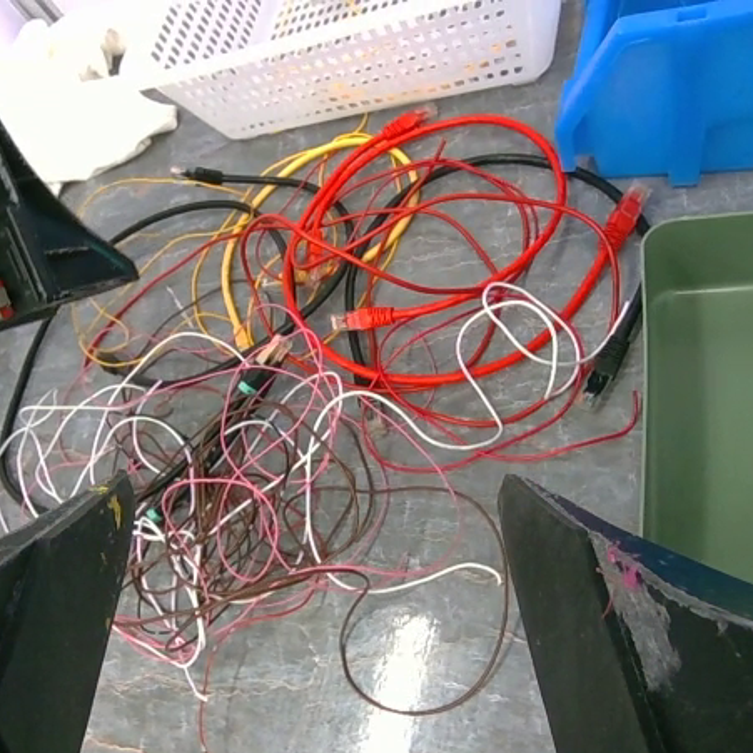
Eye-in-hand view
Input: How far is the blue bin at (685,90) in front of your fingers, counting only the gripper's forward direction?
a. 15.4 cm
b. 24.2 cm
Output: b
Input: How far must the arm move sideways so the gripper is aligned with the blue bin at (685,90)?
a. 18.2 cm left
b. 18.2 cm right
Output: b
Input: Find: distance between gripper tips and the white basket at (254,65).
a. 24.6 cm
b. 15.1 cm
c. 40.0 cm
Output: c
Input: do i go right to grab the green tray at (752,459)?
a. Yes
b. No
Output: a
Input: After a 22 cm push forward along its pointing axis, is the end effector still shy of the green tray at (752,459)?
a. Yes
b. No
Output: b
